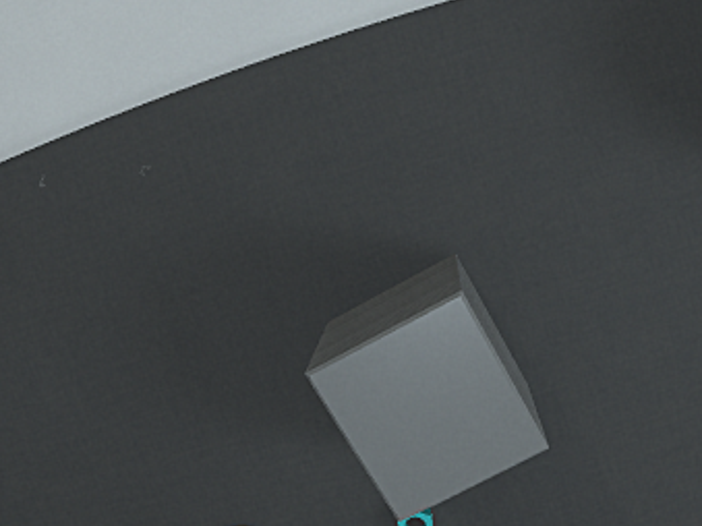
Q: Give the range difference of the spot at (x=61, y=197) relative to the block at (x=425, y=390). Give it in centimeters. Answer in JSON.
A: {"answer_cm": 4.7}
Q: Would you say the spot at (x=423, y=454) or the spot at (x=377, y=154) is farther from the camera? Answer in JSON.
A: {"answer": "spot at (x=377, y=154)"}
Q: Work out how far the spot at (x=307, y=249) is from the camera's viewpoint. Give it in centimeters. Answer in JSON.
A: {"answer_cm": 22.4}
Q: Could you estimate how far the spot at (x=417, y=444) is from the camera (centimeters)? Answer in JSON.
A: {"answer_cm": 18.3}
Q: How far is the spot at (x=663, y=75) from where the picture was taken (centimeters)? Answer in JSON.
A: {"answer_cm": 20.6}
Q: Measure the spot at (x=61, y=197) to the block at (x=425, y=390), straight line. Give it in centimeters. Answer in JSON.
A: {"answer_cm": 11.9}
Q: dist the spot at (x=417, y=444) to the spot at (x=307, y=249) (centimeters)? Answer in JSON.
A: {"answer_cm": 6.5}
